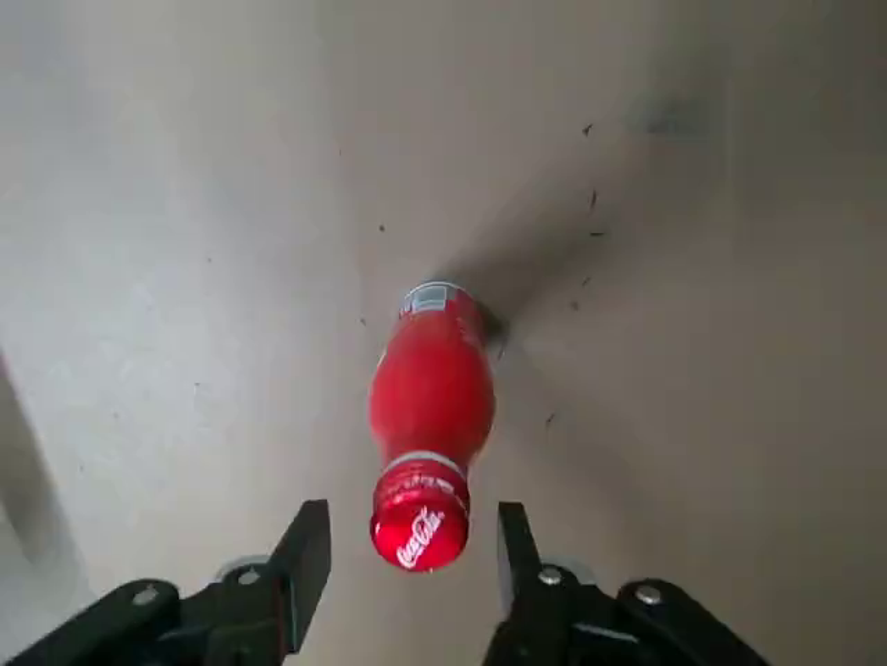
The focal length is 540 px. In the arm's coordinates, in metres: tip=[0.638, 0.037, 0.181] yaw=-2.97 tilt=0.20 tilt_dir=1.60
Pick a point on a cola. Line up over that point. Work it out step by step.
Cola: at (431, 403)
Where the gripper would land: (416, 523)
Gap right in the picture ≈ 0.003 m
Gap up in the picture ≈ 0.021 m
Picture right, in the arm's axes = (cos(yaw), sin(yaw)) = (cos(-2.97), sin(-2.97)) = (-0.985, -0.171)
Picture up, in the arm's axes = (-sin(yaw), cos(yaw)) = (0.171, -0.985)
Move = gap right × picture right + gap up × picture up = 0.003 × (-0.985, -0.171) + 0.021 × (0.171, -0.985) = (0.001, -0.021) m
Target = tip + move = (0.638, 0.037) + (0.001, -0.021) = (0.639, 0.016) m
Length of the move = √(0.001² + (-0.021)²) = 0.021 m
Lined up already (within 0.02 m)? 0.021 ≥ 0.02, so no
